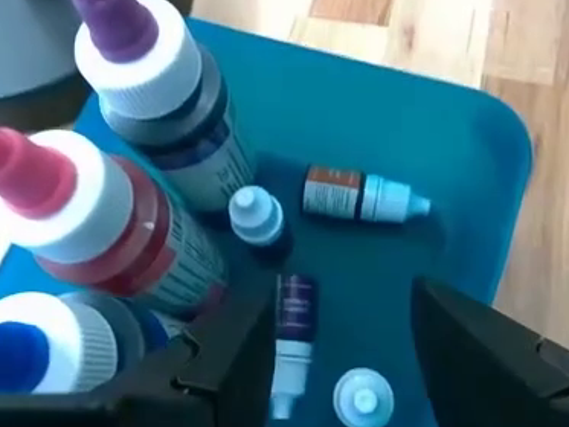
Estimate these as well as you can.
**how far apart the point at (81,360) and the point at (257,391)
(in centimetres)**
3.7cm.

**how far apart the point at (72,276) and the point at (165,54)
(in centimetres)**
5.6cm.

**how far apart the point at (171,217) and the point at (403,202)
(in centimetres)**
8.5cm.

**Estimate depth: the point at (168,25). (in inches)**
4.5in.

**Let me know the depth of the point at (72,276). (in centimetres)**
11.6cm.

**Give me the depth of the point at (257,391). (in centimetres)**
8.0cm.

